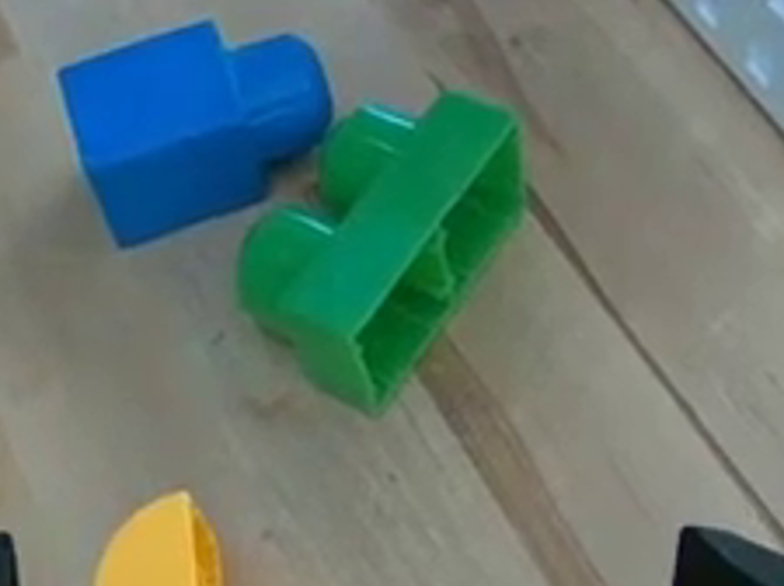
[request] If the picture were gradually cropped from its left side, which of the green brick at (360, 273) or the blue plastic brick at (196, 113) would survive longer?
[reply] the green brick
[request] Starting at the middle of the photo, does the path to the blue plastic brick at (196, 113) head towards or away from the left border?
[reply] towards
